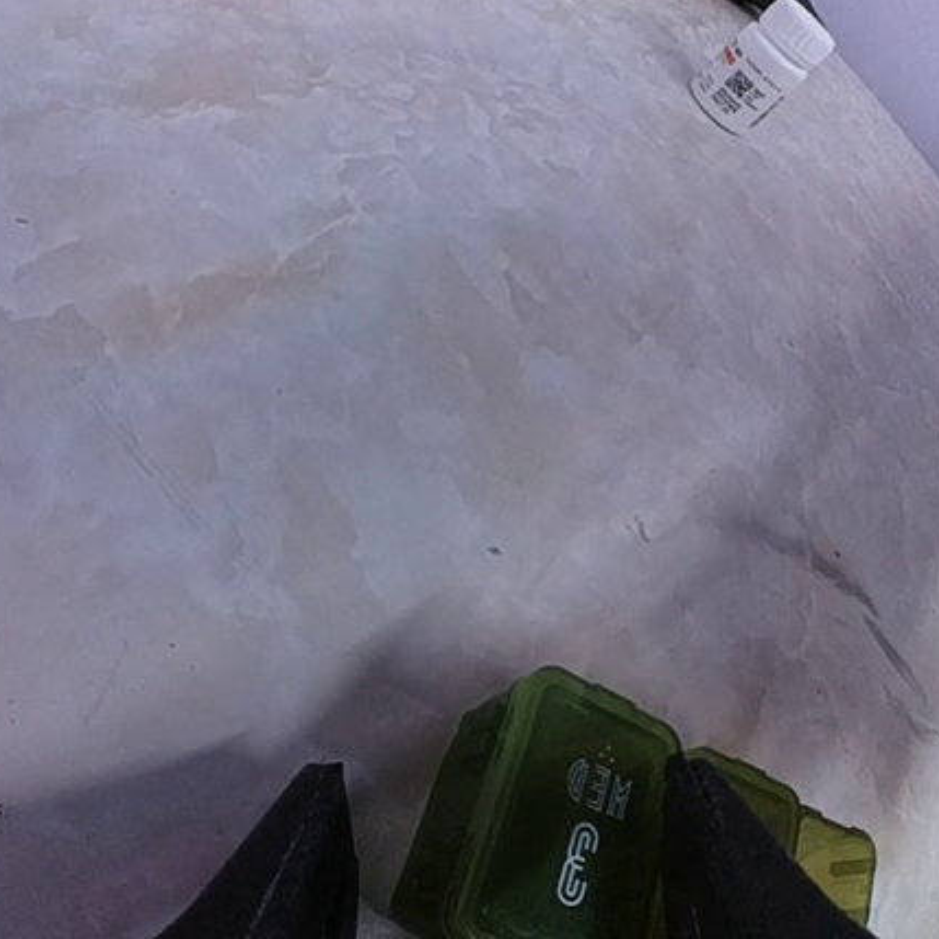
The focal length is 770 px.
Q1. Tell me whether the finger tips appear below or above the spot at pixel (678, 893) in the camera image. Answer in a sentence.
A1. In the camera image, the finger tips are above the spot at pixel (678, 893).

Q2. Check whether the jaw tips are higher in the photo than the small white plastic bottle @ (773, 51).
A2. No.

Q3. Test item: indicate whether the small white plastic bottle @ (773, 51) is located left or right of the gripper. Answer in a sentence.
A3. Relative to my fingers, the small white plastic bottle @ (773, 51) is on my right.

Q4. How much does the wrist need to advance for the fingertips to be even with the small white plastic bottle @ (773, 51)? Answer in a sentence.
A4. The forward offset of the small white plastic bottle @ (773, 51) from the gripper's fingertips along the approach axis is 240mm.

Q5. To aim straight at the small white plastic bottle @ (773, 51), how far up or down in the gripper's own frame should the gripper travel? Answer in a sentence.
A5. In end-effector coordinates, the vertical delta from the gripper's pointing axis to the small white plastic bottle @ (773, 51) is 97mm up.

